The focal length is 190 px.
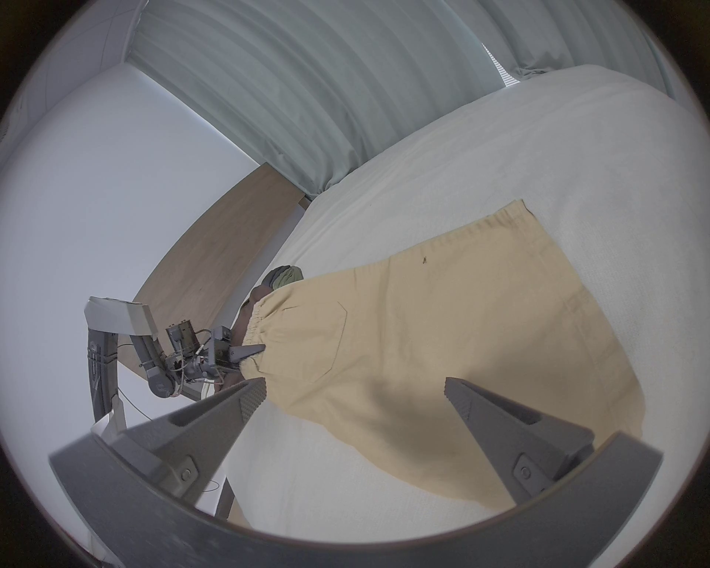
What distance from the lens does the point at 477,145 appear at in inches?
12.90

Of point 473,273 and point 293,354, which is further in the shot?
point 293,354

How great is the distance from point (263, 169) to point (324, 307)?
1349mm

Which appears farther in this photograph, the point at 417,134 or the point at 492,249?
the point at 417,134

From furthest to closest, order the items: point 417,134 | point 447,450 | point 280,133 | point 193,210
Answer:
1. point 280,133
2. point 193,210
3. point 417,134
4. point 447,450

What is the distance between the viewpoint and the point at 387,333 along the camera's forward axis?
0.204 m

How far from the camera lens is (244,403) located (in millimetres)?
72

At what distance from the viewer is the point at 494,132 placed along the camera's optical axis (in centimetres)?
31.2

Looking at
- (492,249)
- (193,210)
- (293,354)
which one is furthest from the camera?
(193,210)

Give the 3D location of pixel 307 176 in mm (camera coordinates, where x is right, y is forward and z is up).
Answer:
(-338, 1248, 781)

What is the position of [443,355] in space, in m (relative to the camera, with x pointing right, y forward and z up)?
(0.084, 0.165, -0.066)

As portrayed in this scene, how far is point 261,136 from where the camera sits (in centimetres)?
103.4

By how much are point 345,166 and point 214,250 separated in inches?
36.49

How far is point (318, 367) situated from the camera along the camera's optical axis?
9.51 inches

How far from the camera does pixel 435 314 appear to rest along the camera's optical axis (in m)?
0.192

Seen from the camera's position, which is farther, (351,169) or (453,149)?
(351,169)

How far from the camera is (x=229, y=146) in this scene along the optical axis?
1.057 m

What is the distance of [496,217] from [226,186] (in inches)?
55.76

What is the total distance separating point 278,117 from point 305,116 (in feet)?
0.630

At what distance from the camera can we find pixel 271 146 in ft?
3.627

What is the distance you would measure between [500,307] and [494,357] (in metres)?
0.046

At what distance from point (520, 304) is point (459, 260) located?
89 millimetres

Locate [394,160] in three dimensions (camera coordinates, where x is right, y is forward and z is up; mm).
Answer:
(160, 673, 493)
